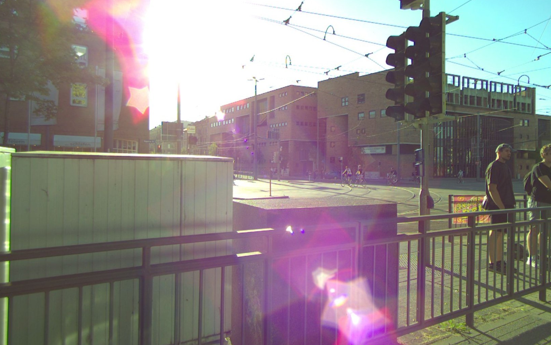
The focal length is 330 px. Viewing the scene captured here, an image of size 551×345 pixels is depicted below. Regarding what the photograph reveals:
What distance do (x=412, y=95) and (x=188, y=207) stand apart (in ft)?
30.8

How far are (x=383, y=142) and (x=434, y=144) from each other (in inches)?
378

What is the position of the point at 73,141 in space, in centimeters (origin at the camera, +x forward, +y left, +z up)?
(2395, 1498, 216)

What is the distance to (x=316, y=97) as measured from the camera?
77679 mm

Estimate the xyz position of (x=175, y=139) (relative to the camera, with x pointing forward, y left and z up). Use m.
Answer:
(31.89, 9.69, 3.04)

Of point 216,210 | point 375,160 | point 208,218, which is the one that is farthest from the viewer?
point 375,160

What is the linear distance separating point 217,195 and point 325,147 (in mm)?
60012

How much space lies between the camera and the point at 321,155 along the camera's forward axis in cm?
6978

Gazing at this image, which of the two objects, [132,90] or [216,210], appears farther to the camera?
[132,90]

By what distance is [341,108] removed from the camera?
72450mm

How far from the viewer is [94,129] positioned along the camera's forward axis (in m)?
25.0

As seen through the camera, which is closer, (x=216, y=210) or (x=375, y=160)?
(x=216, y=210)

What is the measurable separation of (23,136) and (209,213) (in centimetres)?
1938

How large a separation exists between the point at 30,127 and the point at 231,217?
2081cm

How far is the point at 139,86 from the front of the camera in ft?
87.4

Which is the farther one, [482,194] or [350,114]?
[350,114]

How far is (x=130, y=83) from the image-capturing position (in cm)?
2624

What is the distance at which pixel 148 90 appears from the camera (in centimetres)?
2692

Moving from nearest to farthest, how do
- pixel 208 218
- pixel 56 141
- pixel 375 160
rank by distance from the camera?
pixel 208 218 < pixel 56 141 < pixel 375 160

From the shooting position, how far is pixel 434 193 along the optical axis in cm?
2102

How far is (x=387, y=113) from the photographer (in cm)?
549

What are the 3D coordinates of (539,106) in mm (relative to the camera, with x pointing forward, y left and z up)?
(27608, -21024, 5061)

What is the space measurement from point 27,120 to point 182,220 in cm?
1599
